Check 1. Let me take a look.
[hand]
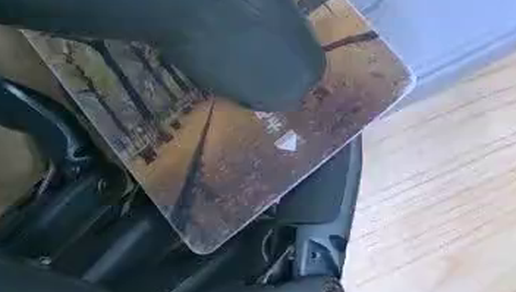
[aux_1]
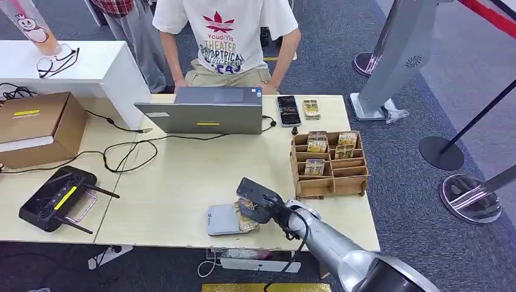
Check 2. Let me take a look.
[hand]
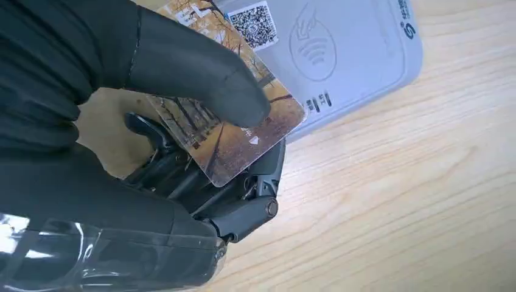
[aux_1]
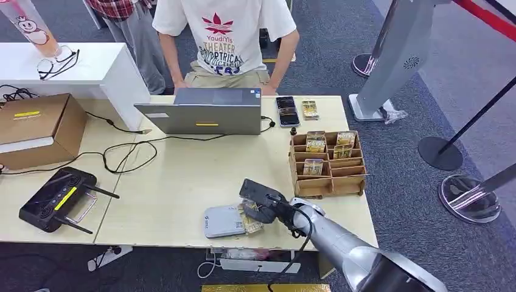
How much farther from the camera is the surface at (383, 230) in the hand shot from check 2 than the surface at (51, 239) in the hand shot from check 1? 2.5 in.
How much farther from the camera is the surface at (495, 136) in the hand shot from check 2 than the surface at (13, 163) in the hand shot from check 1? 1.5 in.
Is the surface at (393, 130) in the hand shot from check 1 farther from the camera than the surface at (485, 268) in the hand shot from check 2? No.
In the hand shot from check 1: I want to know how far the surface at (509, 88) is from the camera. Approximately 7.3 in.
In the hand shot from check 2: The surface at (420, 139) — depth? Approximately 7.7 in.
